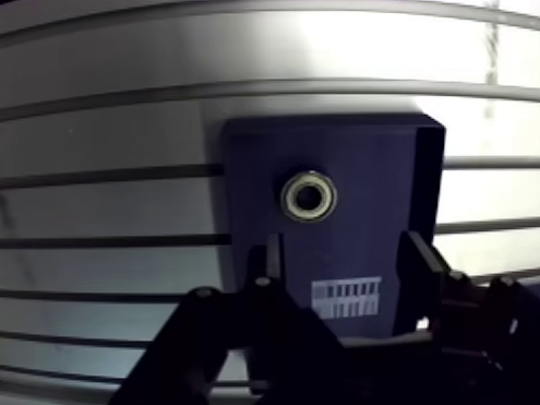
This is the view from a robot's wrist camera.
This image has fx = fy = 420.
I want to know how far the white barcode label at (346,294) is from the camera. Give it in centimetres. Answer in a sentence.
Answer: The distance between the lens and the white barcode label at (346,294) is 29.4 centimetres.
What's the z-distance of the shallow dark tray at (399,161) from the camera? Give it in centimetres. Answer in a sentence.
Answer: The camera is separated from the shallow dark tray at (399,161) by 25.2 centimetres.
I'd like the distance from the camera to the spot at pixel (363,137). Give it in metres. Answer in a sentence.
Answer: Looking through the camera, the spot at pixel (363,137) is about 0.245 metres away.
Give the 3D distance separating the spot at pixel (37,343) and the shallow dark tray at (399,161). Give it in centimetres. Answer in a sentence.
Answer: Measured in 3D, the distance from the spot at pixel (37,343) to the shallow dark tray at (399,161) is 33.9 centimetres.
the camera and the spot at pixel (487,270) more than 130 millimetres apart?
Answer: yes
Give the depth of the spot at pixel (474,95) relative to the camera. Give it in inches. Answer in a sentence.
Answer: Along the camera's viewing axis, the spot at pixel (474,95) is 9.5 inches out.
